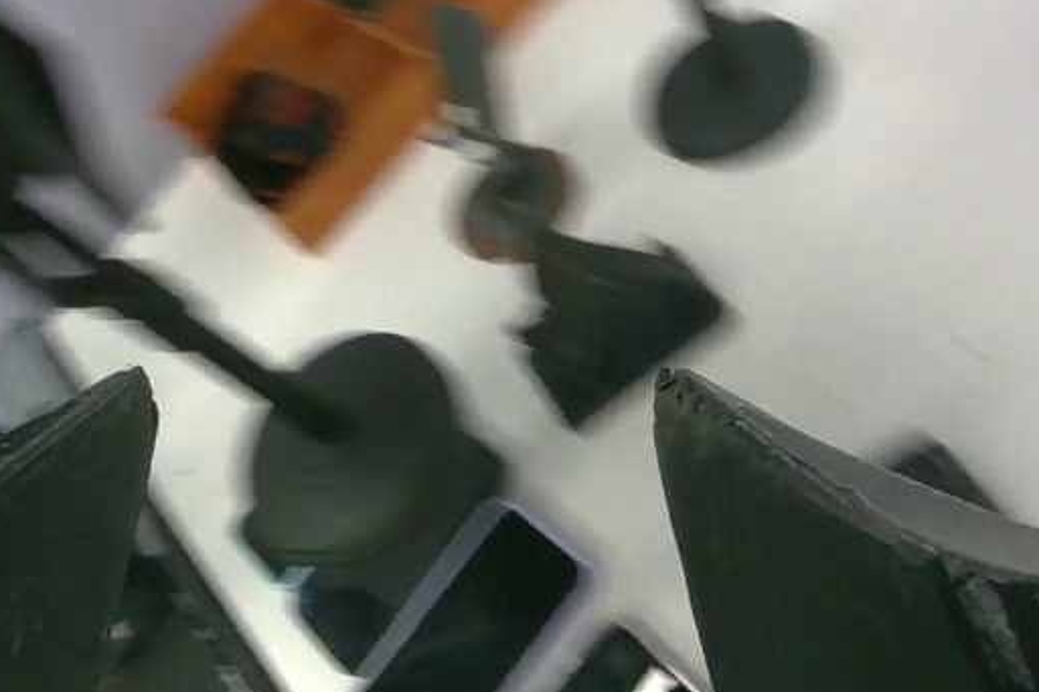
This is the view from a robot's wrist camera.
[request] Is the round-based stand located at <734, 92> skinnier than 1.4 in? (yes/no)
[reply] no
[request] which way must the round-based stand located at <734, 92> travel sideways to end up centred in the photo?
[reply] left
